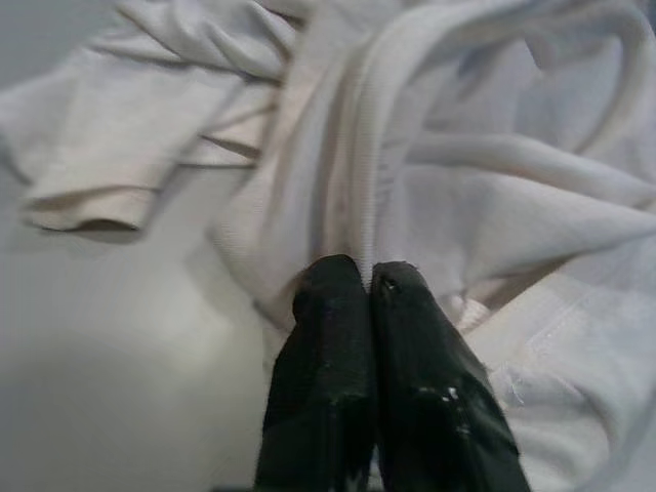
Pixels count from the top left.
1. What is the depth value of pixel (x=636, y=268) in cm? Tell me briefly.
About 11.9 cm from the camera.
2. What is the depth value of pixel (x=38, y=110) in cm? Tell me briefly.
About 17.2 cm from the camera.
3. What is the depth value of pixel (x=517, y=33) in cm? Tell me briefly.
About 12.8 cm from the camera.
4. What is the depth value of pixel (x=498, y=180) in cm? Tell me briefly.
About 11.4 cm from the camera.
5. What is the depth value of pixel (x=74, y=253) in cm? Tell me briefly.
About 15.6 cm from the camera.
